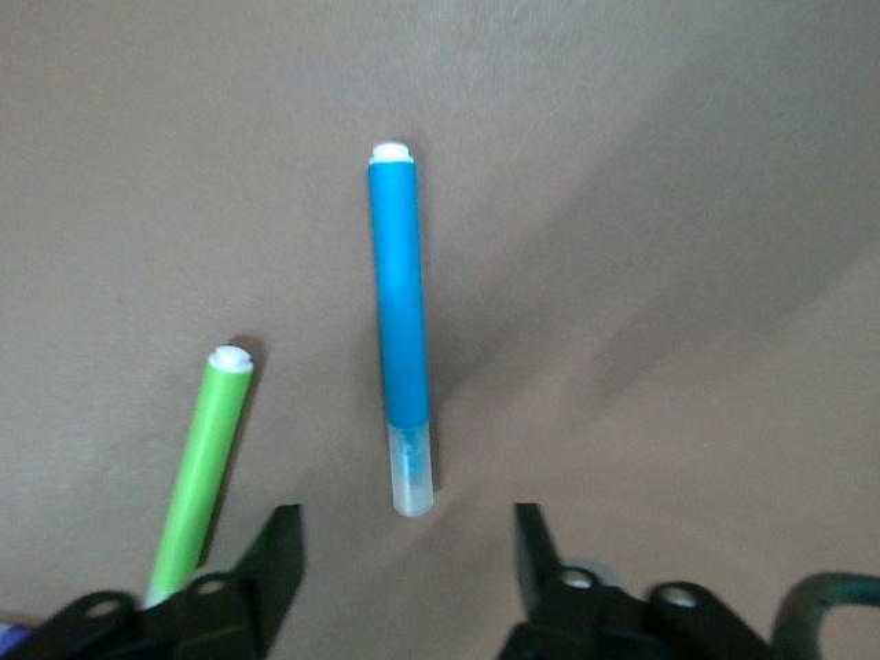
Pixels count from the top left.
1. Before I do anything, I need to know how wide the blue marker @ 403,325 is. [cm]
1.5 cm
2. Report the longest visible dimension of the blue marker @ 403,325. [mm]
136 mm
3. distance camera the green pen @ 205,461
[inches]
7.3 in
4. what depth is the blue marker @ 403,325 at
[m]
0.182 m
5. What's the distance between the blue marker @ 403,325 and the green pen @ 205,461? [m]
0.085 m
